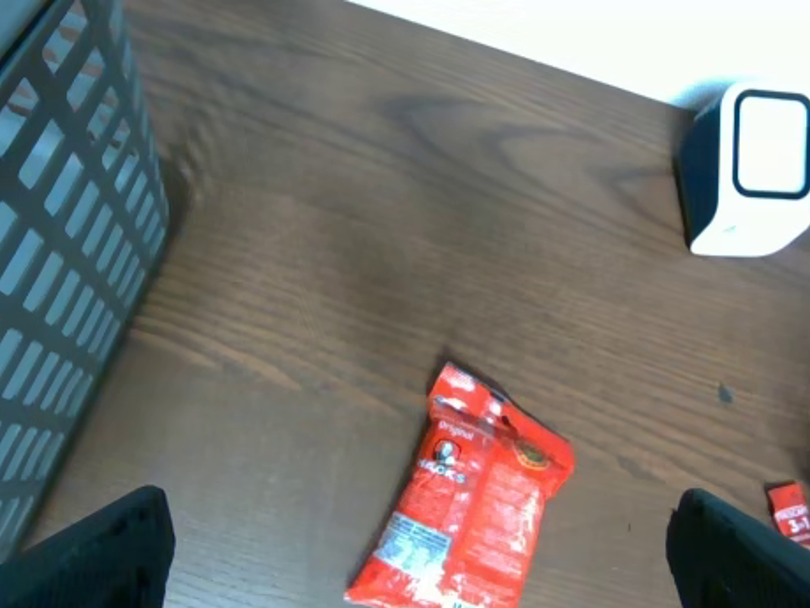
gripper tip distance to the larger red snack bag located at <441, 578>: 29.5 centimetres.
Wrist-cam up/down from the tool axis toward the grey basket located at <11, 210>: Up.
fingertip plane to the grey basket located at <11, 210>: 12.6 centimetres.
left or right from the gripper to the grey basket located at <11, 210>: Left.
